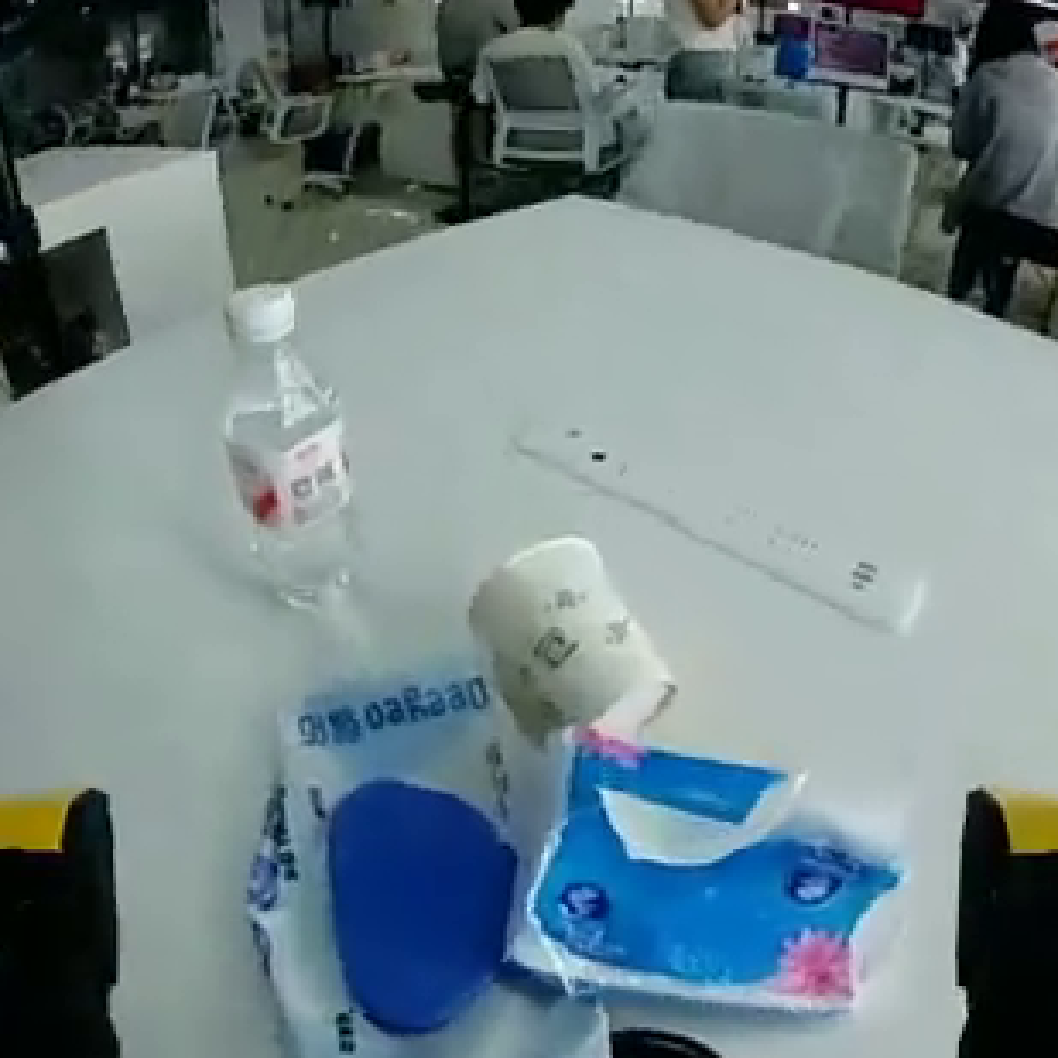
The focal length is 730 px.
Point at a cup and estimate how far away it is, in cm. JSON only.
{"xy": [576, 662], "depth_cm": 31.0}
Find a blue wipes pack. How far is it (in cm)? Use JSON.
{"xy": [683, 878], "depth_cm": 23.3}
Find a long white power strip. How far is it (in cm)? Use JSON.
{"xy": [850, 576], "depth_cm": 43.2}
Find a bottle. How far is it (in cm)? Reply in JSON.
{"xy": [289, 463], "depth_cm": 34.4}
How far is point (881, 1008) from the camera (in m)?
0.22
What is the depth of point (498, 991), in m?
0.23
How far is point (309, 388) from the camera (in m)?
0.35
